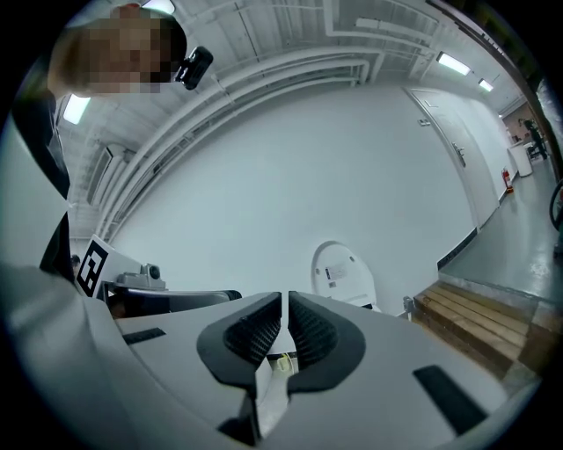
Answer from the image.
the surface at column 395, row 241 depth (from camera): 35.5 inches
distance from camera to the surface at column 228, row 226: 46.0 inches
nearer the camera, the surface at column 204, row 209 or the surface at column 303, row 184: The surface at column 303, row 184
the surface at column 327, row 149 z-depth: 40.7 inches
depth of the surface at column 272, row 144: 44.7 inches
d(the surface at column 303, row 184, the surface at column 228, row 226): 30.0 inches
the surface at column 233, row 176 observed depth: 46.9 inches
